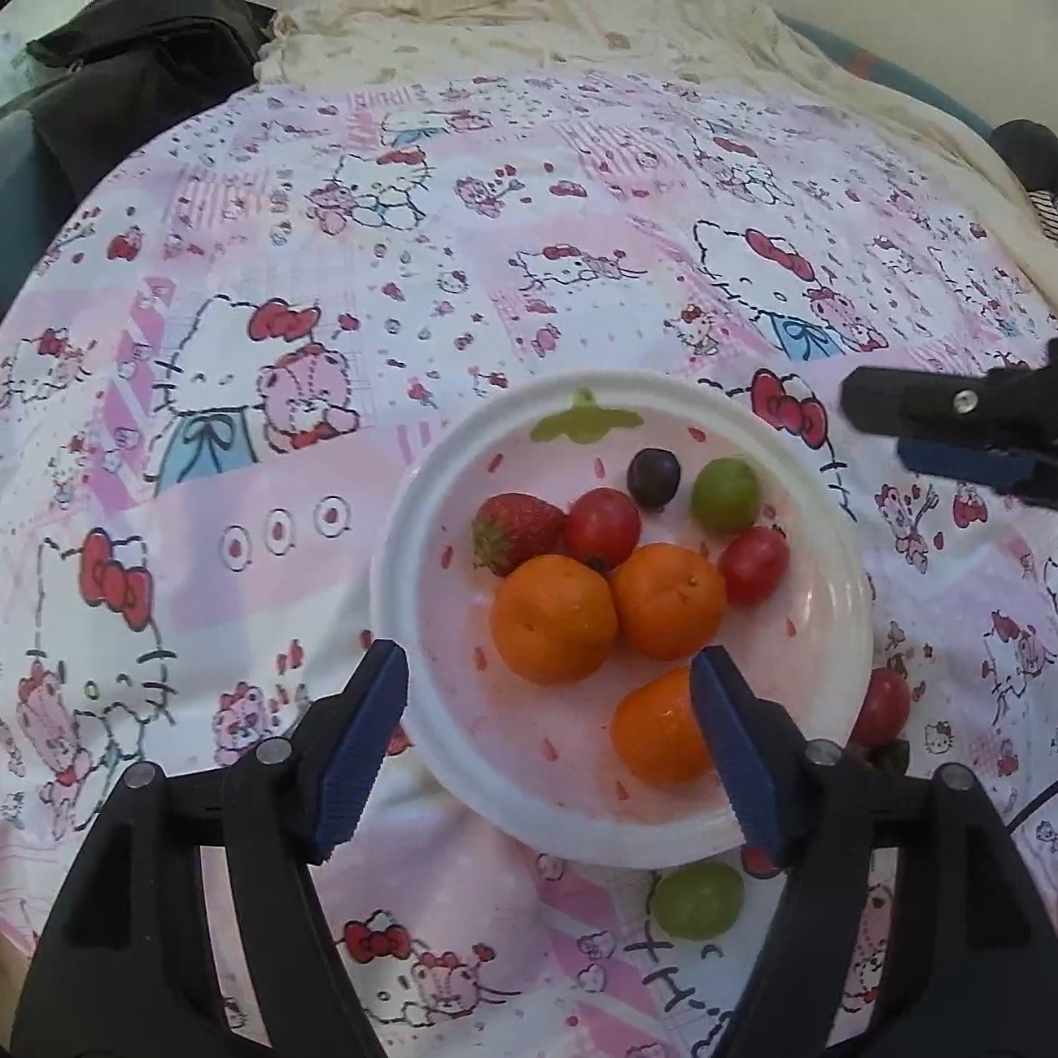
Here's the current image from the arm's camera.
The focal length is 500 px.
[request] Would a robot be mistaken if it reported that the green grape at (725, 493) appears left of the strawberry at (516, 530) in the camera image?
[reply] yes
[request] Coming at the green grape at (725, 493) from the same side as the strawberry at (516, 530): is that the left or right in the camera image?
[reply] left
